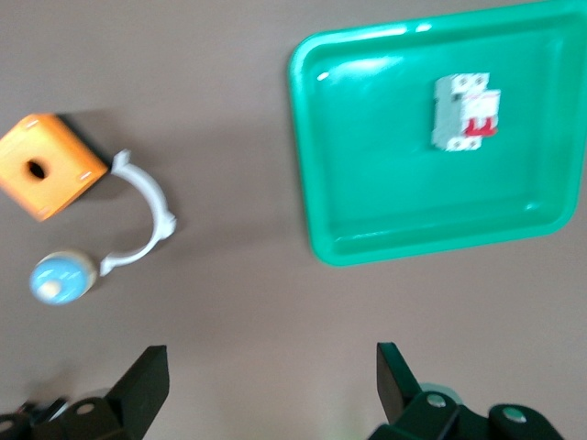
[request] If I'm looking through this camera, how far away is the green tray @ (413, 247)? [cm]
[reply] 44.4 cm.
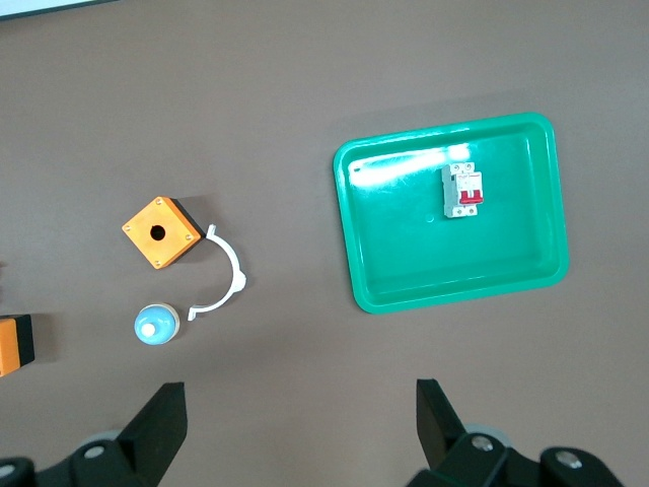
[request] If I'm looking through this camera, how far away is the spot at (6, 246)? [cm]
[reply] 61.0 cm.
